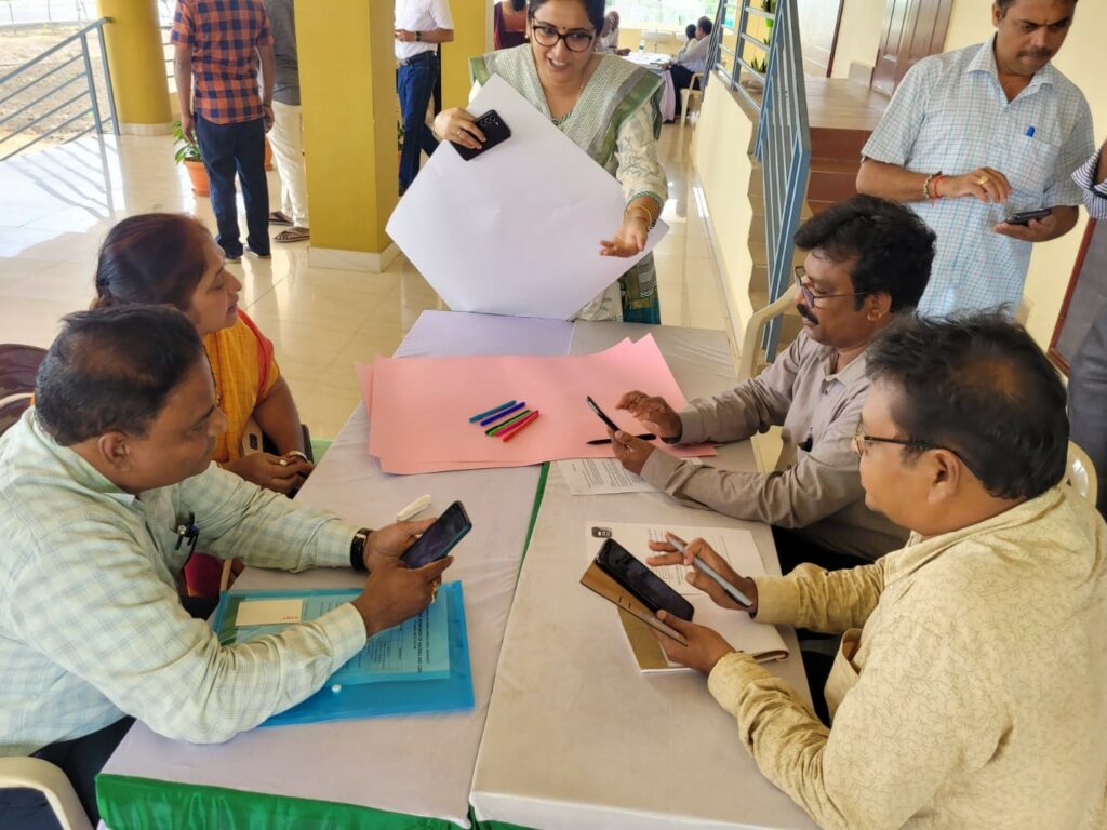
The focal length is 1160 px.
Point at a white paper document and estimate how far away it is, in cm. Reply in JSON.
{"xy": [515, 219], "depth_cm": 282.3}
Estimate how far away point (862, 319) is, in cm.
224.2
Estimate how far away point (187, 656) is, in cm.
157.0
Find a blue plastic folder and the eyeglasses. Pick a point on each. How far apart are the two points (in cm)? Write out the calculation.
Blue plastic folder: at (378, 691), depth ≈ 164.5 cm
Eyeglasses: at (902, 442), depth ≈ 154.2 cm
Gap in the image plane ≈ 79.3 cm
Depth gap = 164.5 - 154.2 = 10.3 cm
Distance = √(gap in the image plane² + depth gap²) = √(79.3² + 10.3²) = 80.0 cm
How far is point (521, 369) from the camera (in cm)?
262.8
